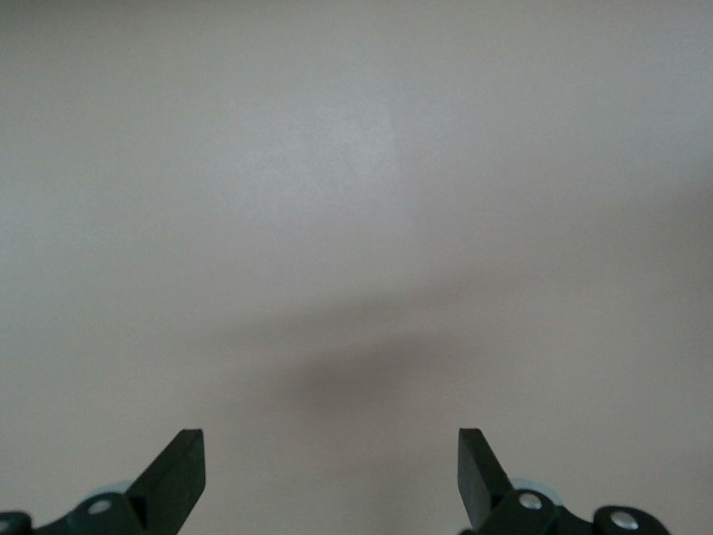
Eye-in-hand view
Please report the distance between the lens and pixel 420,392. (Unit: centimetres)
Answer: 55 cm
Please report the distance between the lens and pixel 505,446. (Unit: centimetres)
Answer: 57 cm
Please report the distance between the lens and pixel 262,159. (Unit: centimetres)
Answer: 50 cm
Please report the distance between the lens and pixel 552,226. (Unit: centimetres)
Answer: 53 cm
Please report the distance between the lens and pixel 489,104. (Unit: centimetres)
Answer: 50 cm
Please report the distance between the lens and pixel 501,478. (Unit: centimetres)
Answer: 12 cm
